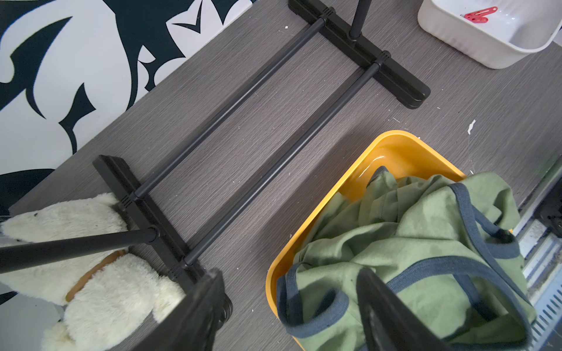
In the wrist view, how should the gripper be shifted to sit in line with the cream plush toy at (108, 298) in millimeters? Reply in plain English.
265 mm left and 205 mm down should do it.
What is the projected distance from the fingertips to the cream plush toy at (108, 298) along the approach direction in millimeters? Reply in plain English.
117 mm more.
